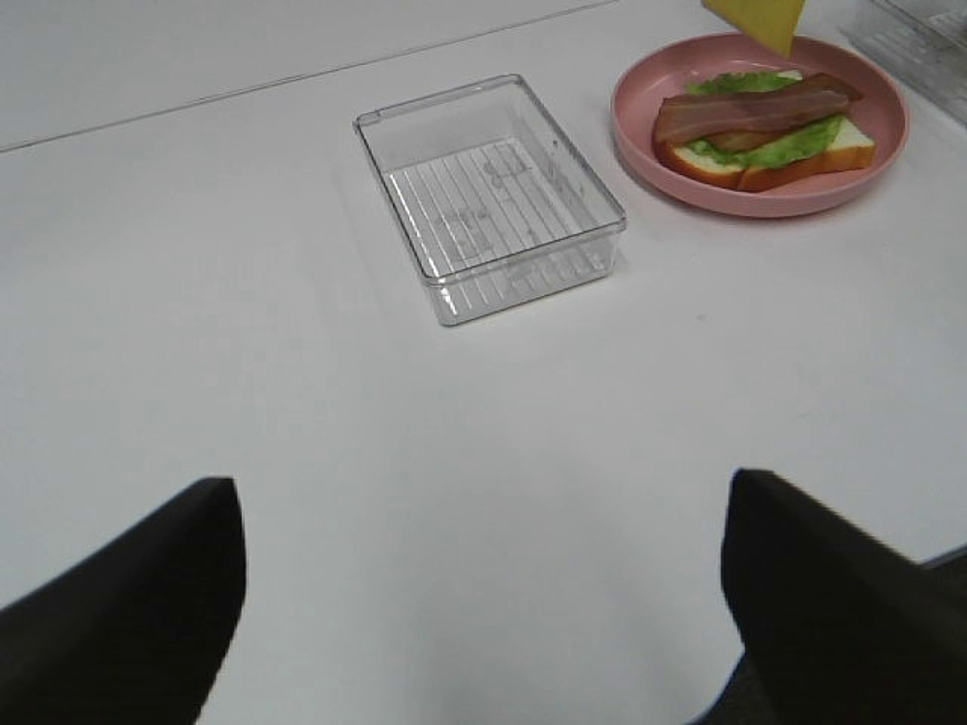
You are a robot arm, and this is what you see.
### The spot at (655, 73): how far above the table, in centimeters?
1.8 cm

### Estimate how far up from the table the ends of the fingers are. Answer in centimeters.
24.5 cm

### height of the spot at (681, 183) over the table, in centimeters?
2.3 cm

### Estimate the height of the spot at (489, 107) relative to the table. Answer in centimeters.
3.1 cm

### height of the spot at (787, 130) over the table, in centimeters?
3.0 cm

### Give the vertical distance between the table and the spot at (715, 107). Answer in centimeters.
3.7 cm

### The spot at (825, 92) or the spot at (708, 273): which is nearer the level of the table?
the spot at (708, 273)

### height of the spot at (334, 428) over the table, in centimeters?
0.0 cm

